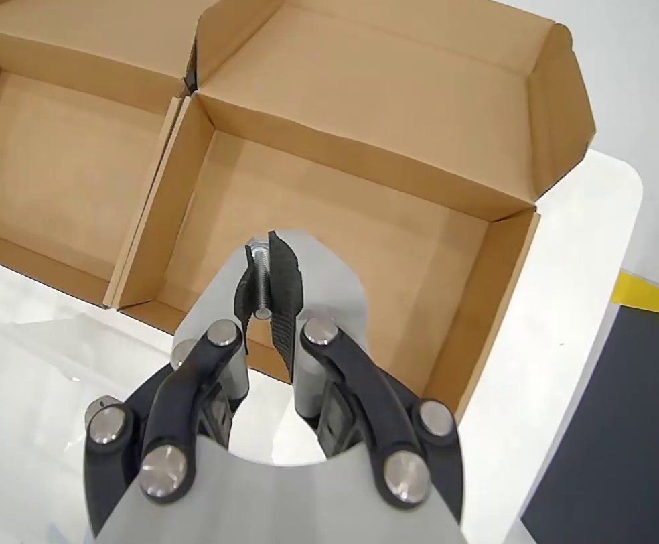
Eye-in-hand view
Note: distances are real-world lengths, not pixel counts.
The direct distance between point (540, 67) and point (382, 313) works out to 0.321 m.
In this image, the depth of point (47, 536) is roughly 0.274 m.
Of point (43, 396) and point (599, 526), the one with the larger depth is point (599, 526).
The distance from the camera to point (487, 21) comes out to 0.354 m.
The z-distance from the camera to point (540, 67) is 0.349 m.
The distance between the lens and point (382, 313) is 0.341 m.
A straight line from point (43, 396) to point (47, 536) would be 0.151 m long.
